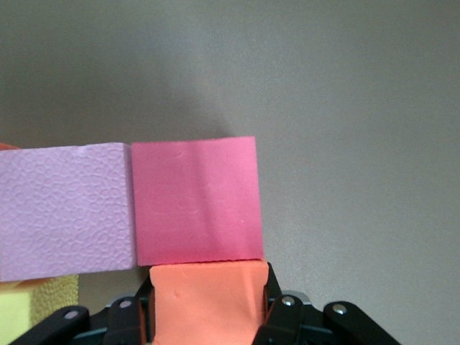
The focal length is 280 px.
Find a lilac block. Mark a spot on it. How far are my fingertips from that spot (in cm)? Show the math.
Where the fingertips would meet: pixel (213, 274), depth ≈ 16.4 cm
Lilac block: pixel (67, 211), depth ≈ 11.9 cm
Ahead = object depth − fingertip depth = 11.9 − 16.4 = -4.5 cm
Right of the fingertips ≈ -6.0 cm
Down from the fingertips ≈ -4.3 cm
Straight-line distance = √(ahead² + right² + down²) = √((-4.5)² + (-6.0)² + (-4.3)²) = 8.6 cm
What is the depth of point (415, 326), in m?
0.195
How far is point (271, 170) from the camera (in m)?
0.194
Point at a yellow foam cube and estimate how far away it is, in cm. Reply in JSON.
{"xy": [27, 301], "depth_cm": 12.9}
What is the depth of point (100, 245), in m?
0.119
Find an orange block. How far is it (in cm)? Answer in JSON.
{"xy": [208, 303], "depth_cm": 12.5}
